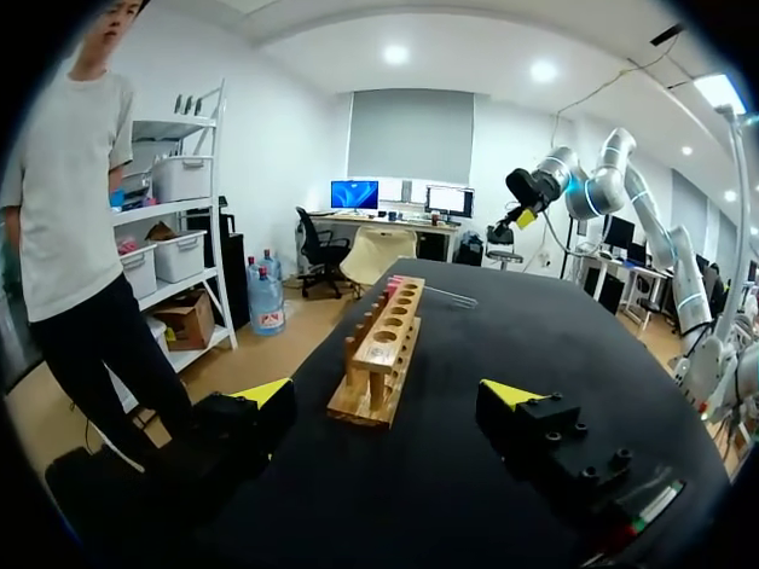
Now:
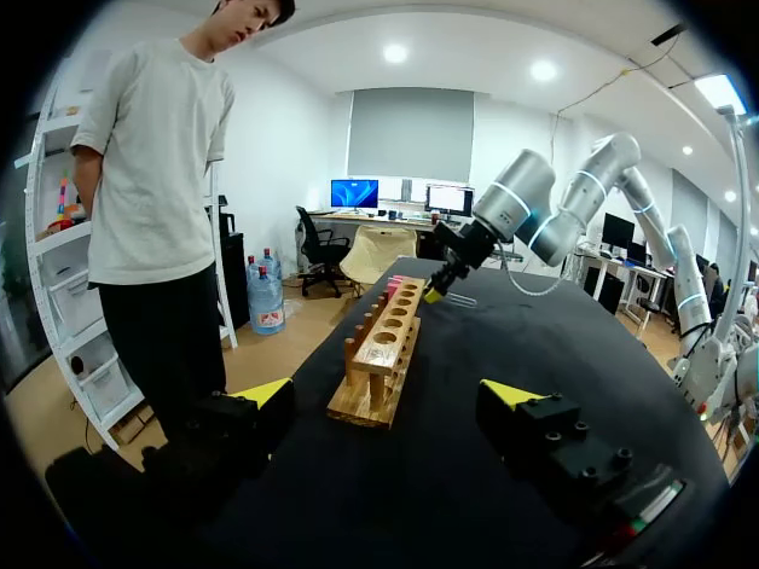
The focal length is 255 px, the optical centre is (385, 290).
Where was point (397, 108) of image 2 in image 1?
[396, 109]
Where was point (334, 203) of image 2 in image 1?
[334, 204]
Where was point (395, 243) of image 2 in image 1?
[395, 244]
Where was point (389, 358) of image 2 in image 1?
[389, 356]
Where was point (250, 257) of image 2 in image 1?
[250, 258]
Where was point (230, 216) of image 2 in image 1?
[230, 217]
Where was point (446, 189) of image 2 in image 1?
[446, 190]
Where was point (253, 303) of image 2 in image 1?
[253, 304]
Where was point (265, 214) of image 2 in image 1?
[265, 215]
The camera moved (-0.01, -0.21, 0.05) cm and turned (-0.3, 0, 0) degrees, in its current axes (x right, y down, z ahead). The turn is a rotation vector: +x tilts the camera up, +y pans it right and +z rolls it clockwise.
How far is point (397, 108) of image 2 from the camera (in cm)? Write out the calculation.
Same point in image 1: (396, 109)
Lens distortion: too large to triangulate
Estimated depth ≈ 253.3 cm
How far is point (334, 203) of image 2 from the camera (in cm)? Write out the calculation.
Same point in image 1: (334, 204)
Lens distortion: small
With the camera's turn undone = (334, 204) rotated by (0.3, 0, 0) degrees = (334, 203)
Shift in x = 334 − 334 = 0 px, too small to triangulate
Estimated depth ≈ 293.3 cm
